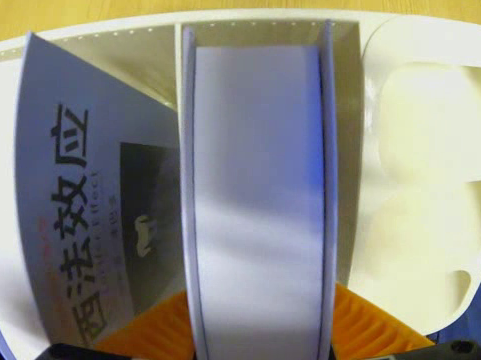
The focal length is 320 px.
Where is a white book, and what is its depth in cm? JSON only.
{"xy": [260, 184], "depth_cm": 8.7}
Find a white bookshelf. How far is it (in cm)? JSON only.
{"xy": [439, 184], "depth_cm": 13.2}
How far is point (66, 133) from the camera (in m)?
0.087
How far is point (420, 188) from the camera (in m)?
0.133
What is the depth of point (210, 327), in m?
0.083
